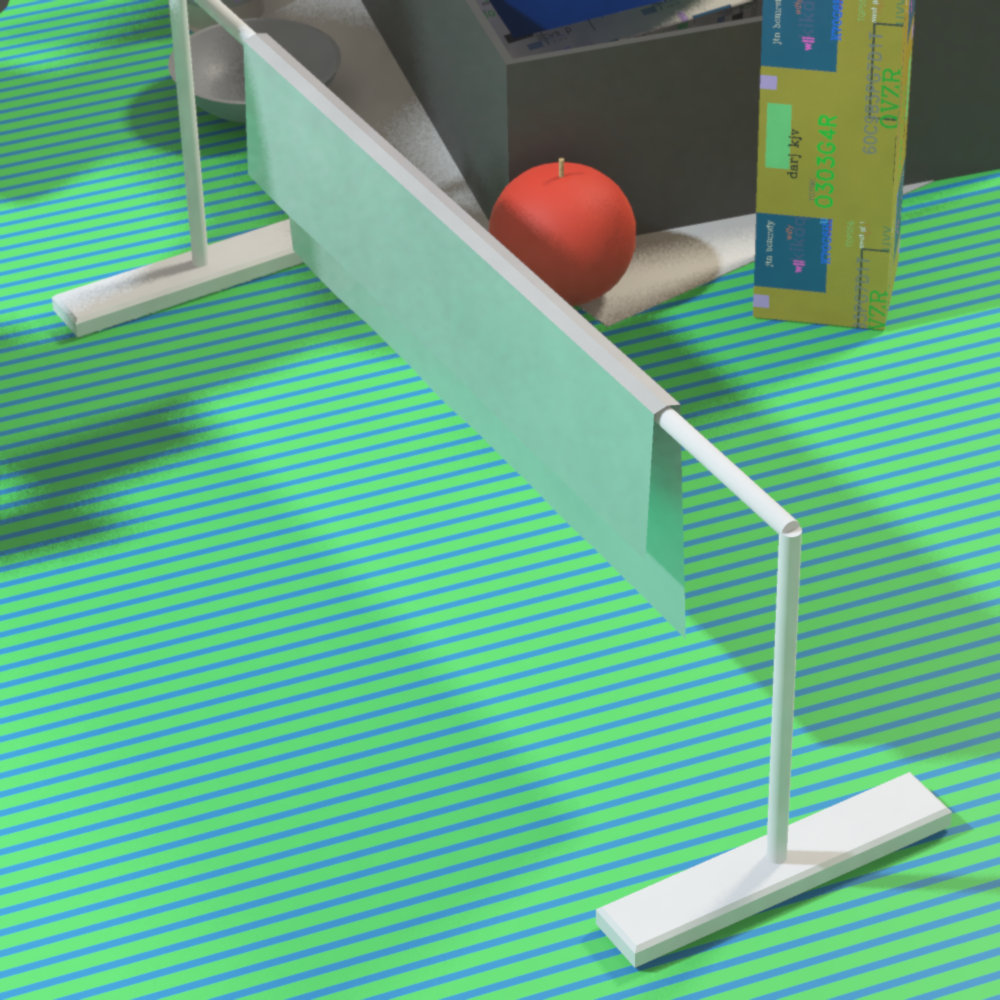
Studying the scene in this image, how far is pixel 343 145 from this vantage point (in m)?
1.522

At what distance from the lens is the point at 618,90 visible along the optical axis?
1733 millimetres

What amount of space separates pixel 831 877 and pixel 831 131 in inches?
16.98

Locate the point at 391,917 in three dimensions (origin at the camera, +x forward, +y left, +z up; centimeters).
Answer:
(137.8, 4.5, -17.4)

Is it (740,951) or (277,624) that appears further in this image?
(277,624)

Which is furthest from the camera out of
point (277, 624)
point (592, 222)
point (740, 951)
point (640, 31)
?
point (640, 31)

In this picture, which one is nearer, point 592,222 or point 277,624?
point 277,624

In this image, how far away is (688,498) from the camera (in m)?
1.604

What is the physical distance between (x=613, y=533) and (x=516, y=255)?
0.960 ft

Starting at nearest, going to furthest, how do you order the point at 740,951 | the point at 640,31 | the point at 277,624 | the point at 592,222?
the point at 740,951
the point at 277,624
the point at 592,222
the point at 640,31

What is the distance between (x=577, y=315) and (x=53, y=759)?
1.009 ft

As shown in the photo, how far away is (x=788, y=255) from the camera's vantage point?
1698 millimetres

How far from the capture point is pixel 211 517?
5.248 feet

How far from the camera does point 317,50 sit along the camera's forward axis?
1920 mm

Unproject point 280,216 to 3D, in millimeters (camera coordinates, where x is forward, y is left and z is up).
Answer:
(1815, 120, 156)

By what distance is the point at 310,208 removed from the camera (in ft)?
5.170

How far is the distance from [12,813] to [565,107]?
1.685 feet

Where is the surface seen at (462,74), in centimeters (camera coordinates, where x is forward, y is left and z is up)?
(179.8, 2.0, 23.1)

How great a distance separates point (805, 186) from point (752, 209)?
0.134m

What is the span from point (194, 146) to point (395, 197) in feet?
0.824

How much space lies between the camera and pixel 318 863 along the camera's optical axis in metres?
1.405

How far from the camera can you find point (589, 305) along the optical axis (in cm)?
173.8
